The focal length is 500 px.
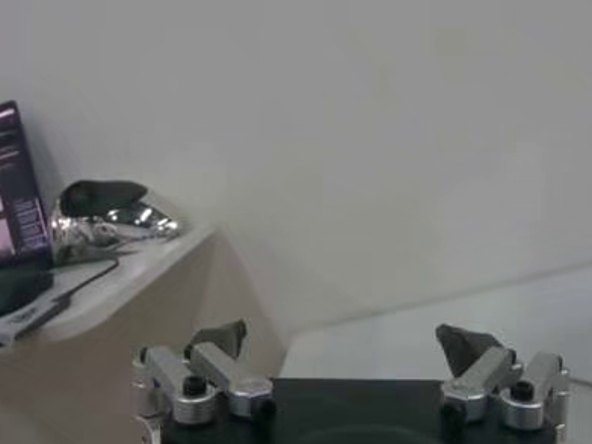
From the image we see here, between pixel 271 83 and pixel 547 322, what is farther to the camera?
pixel 271 83

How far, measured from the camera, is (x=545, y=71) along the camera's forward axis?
623mm

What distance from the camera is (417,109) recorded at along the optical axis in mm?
663

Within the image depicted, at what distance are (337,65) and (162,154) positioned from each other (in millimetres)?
287

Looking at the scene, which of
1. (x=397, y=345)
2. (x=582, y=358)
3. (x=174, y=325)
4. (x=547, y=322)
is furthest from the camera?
(x=174, y=325)

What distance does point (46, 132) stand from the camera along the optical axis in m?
0.765

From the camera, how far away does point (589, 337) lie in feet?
1.722

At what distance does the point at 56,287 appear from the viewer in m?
0.569

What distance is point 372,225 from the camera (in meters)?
0.714

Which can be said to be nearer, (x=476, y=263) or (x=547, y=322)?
(x=547, y=322)

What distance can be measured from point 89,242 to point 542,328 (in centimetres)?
59.6

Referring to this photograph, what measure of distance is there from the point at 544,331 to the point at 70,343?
0.724m

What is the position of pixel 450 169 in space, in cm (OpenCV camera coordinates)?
(21.5, -7.2, 67.5)

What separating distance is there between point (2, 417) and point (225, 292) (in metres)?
0.486

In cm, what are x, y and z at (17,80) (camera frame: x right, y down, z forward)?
(-41.2, -21.0, 75.3)

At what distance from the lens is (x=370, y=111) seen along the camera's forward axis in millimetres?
675

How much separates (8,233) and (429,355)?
622 mm

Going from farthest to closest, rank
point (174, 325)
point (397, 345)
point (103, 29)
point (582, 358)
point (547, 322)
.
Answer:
point (174, 325), point (103, 29), point (397, 345), point (547, 322), point (582, 358)

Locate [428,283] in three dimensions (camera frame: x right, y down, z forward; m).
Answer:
(0.194, 0.089, 0.720)

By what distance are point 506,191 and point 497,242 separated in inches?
2.93

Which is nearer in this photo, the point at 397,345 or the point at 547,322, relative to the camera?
the point at 547,322

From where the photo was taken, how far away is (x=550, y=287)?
651mm

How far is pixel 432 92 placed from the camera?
654 millimetres
